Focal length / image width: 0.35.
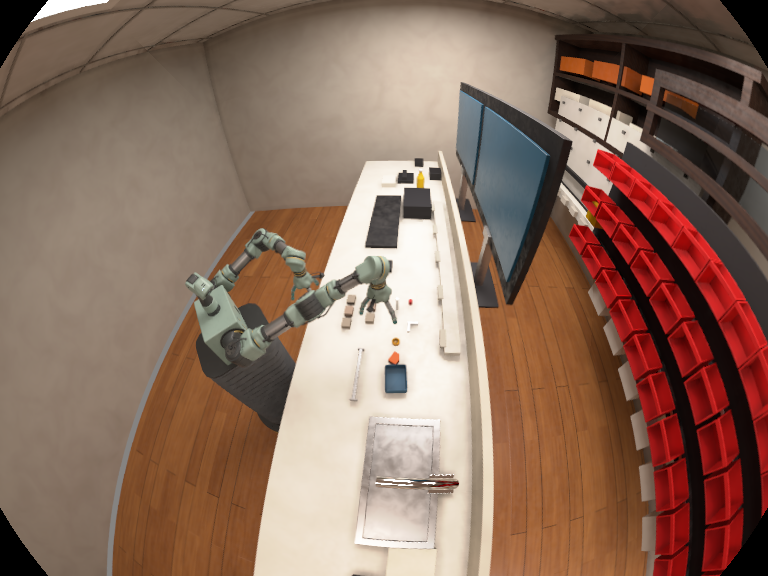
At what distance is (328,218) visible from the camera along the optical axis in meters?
3.728

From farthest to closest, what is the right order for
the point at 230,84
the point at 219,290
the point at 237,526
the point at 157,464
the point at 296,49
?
the point at 230,84 → the point at 296,49 → the point at 157,464 → the point at 237,526 → the point at 219,290

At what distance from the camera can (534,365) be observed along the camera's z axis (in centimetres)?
205.9

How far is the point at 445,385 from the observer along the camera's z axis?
1.138m

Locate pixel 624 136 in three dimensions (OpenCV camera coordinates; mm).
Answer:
(1845, -1162, 1205)

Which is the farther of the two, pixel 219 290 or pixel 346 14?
pixel 346 14

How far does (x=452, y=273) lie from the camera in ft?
5.100

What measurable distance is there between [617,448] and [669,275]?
1.666 meters

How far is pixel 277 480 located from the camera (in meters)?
0.855

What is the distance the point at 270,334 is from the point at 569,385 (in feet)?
7.871

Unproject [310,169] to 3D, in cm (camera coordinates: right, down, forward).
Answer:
(-106.4, -171.5, 350.1)

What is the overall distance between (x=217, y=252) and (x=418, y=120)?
329.4 centimetres

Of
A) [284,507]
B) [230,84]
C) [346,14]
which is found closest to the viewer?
[284,507]

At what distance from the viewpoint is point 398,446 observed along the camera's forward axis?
955 mm

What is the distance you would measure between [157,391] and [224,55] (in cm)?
418.5

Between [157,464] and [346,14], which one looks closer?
[157,464]

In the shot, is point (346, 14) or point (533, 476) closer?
point (533, 476)

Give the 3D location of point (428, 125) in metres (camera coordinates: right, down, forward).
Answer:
(0.562, -2.051, 2.905)

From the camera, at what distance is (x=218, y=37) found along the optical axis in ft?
6.176

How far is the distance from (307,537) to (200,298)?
41.61 inches

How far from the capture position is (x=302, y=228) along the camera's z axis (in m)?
3.601

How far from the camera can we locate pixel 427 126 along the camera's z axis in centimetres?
291.7

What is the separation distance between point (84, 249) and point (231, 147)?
2.677m
